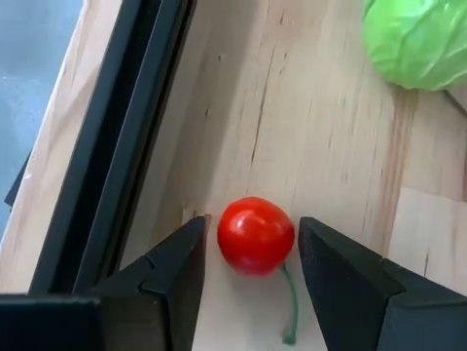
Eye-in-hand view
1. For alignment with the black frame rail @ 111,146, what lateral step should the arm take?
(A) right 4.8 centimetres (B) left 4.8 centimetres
B
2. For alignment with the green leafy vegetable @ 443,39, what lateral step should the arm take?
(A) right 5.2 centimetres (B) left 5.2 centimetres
A
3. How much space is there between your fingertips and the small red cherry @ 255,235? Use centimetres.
1.4 centimetres.
